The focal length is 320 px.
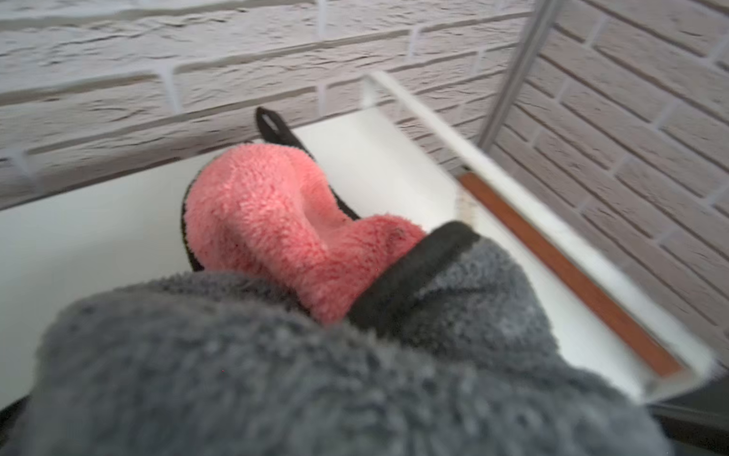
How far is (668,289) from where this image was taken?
1.858ft

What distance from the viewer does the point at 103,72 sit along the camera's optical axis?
286 millimetres

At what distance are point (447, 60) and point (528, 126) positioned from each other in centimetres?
26.3

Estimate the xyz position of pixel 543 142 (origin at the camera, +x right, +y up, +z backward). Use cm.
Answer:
(35.7, 15.9, -64.0)

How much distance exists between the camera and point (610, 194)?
1.907 ft

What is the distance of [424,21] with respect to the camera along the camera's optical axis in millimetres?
420

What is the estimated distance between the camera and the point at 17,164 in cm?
29.7

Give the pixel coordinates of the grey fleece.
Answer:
(311,381)

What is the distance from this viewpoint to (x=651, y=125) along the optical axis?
1.617 ft

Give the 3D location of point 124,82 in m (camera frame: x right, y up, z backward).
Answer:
(-0.224, 0.127, -0.299)

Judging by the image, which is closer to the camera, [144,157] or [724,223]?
[144,157]

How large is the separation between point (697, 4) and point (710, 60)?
0.225 ft

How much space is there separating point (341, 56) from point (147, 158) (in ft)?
0.818

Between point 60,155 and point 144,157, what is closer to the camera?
point 60,155

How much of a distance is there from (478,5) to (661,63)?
0.272 m

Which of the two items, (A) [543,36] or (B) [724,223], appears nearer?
(B) [724,223]

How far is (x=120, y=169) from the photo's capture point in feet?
1.148

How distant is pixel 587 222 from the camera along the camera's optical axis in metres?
0.631
